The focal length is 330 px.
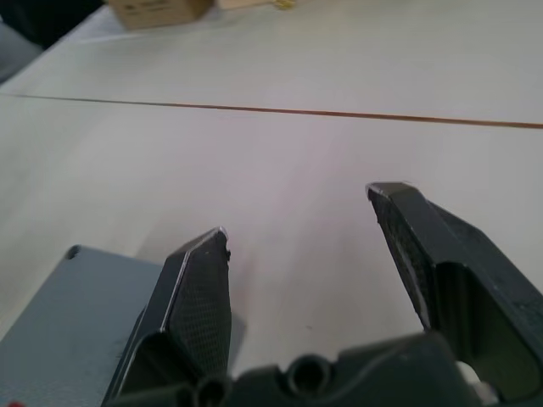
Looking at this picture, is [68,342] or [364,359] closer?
[364,359]

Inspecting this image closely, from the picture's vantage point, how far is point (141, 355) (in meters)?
0.06

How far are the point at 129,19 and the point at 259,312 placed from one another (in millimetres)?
444

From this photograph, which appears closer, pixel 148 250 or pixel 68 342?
pixel 68 342

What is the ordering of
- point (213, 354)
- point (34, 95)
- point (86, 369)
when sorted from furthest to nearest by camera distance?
point (34, 95) > point (86, 369) > point (213, 354)

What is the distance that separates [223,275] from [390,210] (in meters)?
0.05

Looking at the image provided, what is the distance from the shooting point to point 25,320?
5.46 inches

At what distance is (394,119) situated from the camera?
212 mm

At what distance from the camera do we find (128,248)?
0.20 metres

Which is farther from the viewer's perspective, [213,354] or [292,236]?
[292,236]

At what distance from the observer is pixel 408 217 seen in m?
0.07

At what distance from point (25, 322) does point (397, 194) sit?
0.15m

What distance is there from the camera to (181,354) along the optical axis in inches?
2.56

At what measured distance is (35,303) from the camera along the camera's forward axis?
0.470 ft

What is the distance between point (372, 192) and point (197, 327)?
6.0 cm

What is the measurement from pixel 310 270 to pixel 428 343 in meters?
0.09

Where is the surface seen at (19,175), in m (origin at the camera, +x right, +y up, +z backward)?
(-0.234, 0.023, -0.304)

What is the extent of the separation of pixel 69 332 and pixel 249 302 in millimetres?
72

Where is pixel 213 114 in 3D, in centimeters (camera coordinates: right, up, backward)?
(-4.4, 6.5, -25.0)

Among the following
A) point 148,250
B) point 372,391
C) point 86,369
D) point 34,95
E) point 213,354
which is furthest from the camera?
point 34,95

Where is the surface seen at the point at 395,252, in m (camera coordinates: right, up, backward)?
(0.030, -0.013, -0.082)

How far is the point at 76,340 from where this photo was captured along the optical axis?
127mm

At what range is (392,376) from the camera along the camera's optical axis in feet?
0.17
